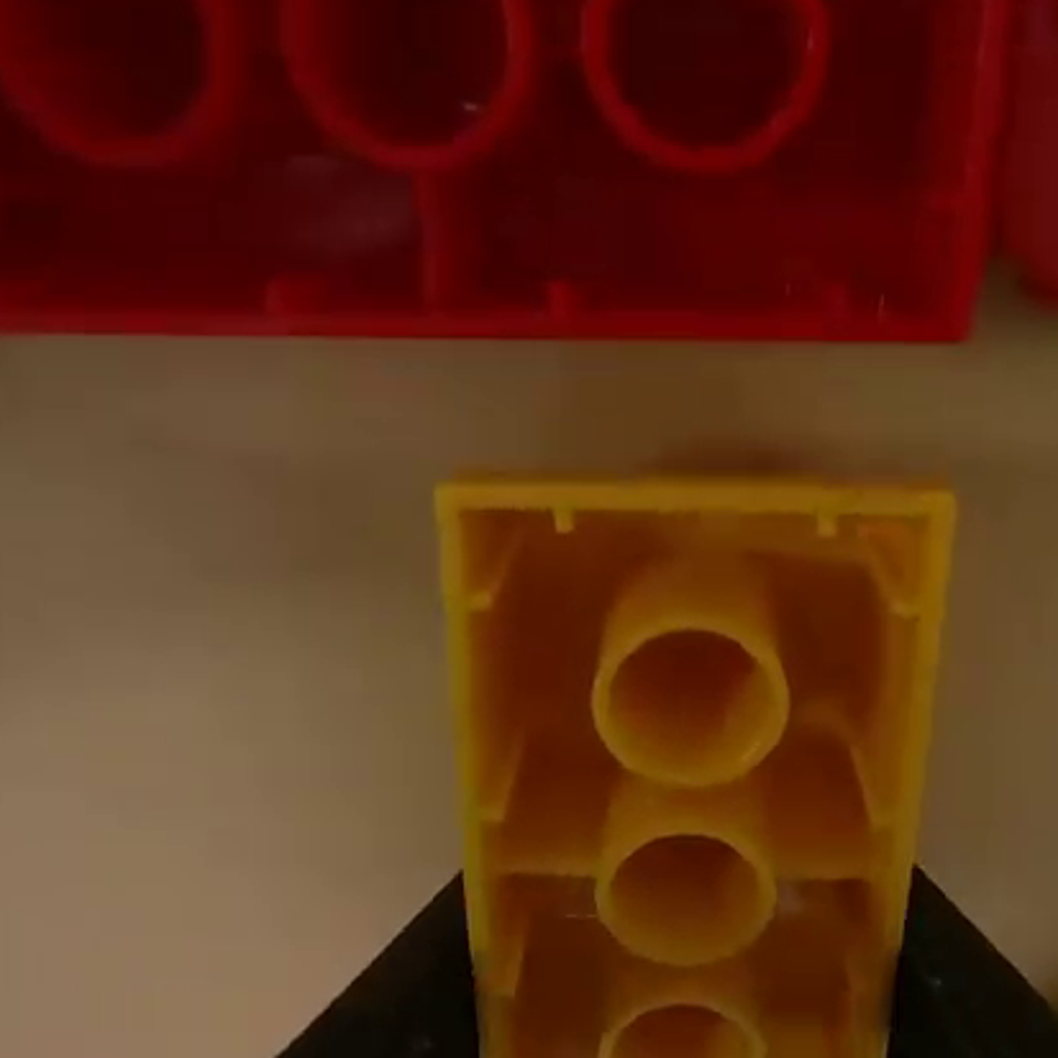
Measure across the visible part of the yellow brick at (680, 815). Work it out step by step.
Real span ≈ 3.2 cm
Edge pixels: (464, 815), (918, 815)
Span in pixels = 918 − 464 = 454 px
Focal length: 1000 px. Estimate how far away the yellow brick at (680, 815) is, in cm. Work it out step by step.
Depth = focal length × real span ÷ span in pixels = 1000 × 3.2 ÷ 454 = 7.0 cm
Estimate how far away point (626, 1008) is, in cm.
7.5
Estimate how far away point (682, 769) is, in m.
0.070
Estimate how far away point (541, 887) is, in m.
0.078
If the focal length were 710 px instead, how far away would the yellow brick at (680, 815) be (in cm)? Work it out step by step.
Depth = focal length × real span ÷ span in pixels = 710 × 3.2 ÷ 454 = 5.0 cm
